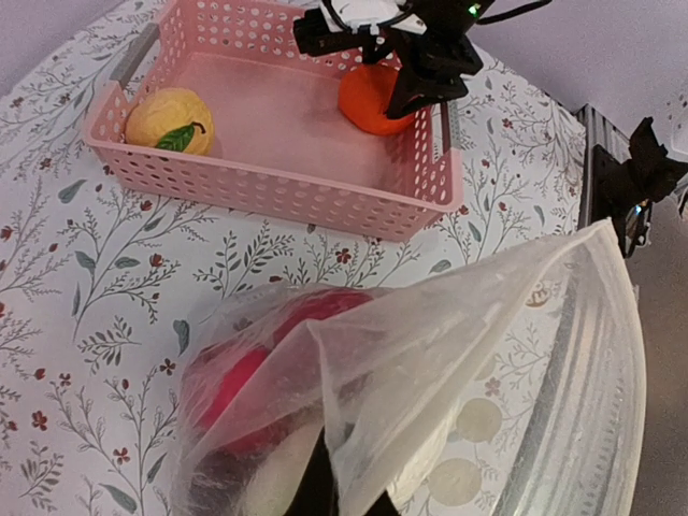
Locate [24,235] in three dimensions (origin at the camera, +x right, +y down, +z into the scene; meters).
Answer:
(-0.293, -0.016, 0.251)

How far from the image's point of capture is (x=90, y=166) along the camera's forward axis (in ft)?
0.95

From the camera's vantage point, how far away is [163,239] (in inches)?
11.24

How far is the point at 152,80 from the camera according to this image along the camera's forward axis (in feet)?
0.93

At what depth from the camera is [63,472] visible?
197 mm

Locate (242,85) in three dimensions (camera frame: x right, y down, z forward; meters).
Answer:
(-0.106, -0.181, 0.358)

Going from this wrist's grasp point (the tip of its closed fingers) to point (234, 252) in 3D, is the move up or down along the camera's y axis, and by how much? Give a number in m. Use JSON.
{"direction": "up", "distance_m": 0.053}

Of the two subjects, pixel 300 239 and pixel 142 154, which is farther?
pixel 300 239

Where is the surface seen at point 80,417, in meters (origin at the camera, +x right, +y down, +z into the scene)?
(-0.204, 0.129, 0.218)

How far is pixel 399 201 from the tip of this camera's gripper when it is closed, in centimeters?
19.0

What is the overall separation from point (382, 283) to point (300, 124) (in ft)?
0.59

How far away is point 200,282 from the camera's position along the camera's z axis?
0.28m

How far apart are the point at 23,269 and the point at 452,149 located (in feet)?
1.28

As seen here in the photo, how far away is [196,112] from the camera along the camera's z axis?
0.853ft

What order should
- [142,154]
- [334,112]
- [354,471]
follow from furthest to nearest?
[334,112] > [142,154] > [354,471]

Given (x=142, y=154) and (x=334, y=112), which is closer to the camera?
(x=142, y=154)

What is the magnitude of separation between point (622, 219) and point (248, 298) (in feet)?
1.68

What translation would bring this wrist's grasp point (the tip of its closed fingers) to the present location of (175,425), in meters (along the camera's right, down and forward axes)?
(-0.125, 0.078, 0.143)

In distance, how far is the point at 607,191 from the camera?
0.43 m

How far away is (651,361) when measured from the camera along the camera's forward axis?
36.4 centimetres

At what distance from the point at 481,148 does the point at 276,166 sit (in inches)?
9.66

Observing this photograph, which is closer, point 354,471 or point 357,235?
point 354,471

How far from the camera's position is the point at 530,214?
391mm

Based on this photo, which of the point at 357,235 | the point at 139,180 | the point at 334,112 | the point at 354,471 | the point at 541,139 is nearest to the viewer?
the point at 354,471

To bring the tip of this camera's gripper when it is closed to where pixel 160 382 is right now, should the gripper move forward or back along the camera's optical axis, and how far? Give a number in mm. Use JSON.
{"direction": "forward", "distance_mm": 152}

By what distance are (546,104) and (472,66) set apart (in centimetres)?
33.7

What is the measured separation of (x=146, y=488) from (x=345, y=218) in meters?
0.27
